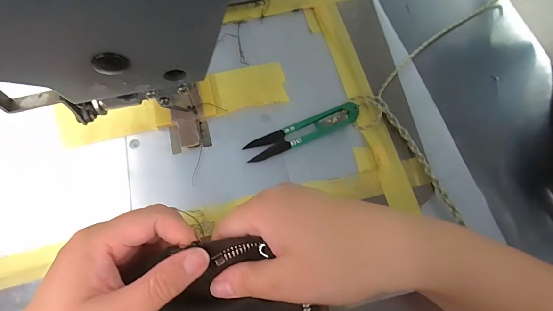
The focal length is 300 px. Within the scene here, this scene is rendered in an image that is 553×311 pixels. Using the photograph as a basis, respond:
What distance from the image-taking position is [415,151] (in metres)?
0.260

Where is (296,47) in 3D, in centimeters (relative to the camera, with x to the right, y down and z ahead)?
(2.0, -11.0, 30.5)

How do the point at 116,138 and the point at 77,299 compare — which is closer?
the point at 77,299

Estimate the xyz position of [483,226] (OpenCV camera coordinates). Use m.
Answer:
(0.171, 0.059, 0.247)

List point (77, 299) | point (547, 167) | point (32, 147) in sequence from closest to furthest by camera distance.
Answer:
point (77, 299), point (32, 147), point (547, 167)

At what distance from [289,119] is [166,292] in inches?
6.77

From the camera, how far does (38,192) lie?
24.4 cm

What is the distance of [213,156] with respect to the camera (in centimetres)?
25.8

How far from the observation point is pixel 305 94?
0.929 feet

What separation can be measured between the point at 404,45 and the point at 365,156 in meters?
0.133

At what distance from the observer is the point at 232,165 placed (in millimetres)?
255

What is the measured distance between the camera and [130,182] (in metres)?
0.249

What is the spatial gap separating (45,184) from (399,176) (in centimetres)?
29.6

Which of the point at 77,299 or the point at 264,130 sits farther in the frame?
the point at 264,130

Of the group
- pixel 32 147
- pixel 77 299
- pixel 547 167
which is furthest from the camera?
pixel 547 167

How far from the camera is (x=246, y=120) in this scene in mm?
272

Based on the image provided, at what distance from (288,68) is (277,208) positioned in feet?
0.579

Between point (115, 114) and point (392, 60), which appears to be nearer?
point (115, 114)

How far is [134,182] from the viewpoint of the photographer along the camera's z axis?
0.249m

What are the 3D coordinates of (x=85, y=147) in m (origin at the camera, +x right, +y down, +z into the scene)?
(-0.164, -0.007, 0.256)

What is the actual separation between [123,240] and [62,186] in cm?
12.6

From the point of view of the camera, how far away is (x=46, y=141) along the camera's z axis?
254mm

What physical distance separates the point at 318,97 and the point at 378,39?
98 millimetres
